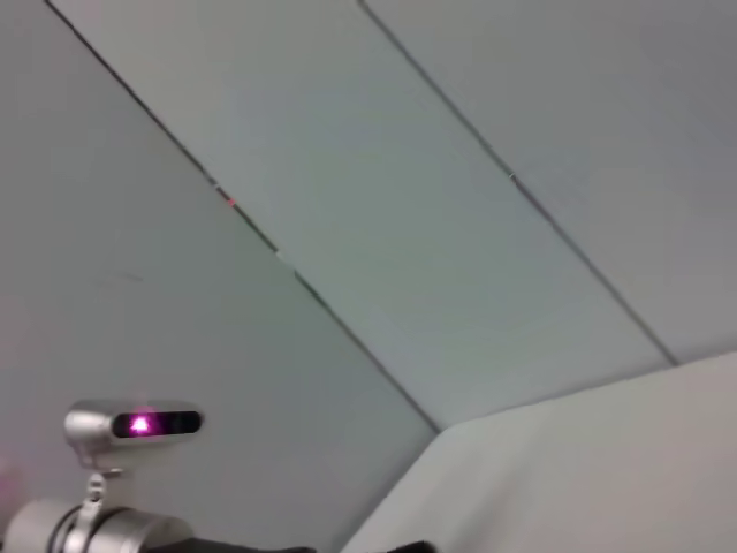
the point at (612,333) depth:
63 cm.
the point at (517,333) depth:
71 cm.
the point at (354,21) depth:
59 cm.
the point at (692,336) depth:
58 cm.
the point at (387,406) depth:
89 cm.
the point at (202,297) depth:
84 cm.
